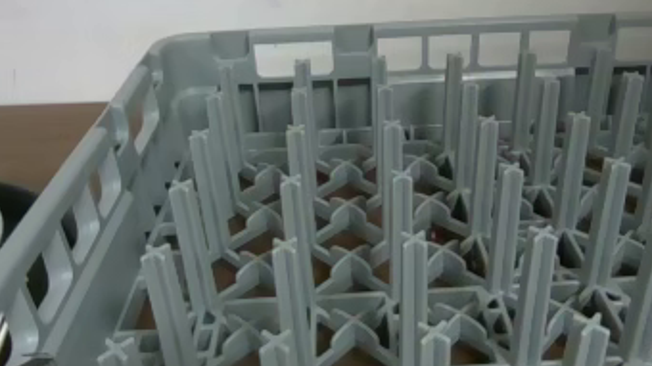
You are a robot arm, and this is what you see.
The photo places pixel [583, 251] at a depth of 36 cm.
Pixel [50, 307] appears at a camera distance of 27 cm.
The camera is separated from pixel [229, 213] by 42 cm.
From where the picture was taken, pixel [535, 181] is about 43 cm away.
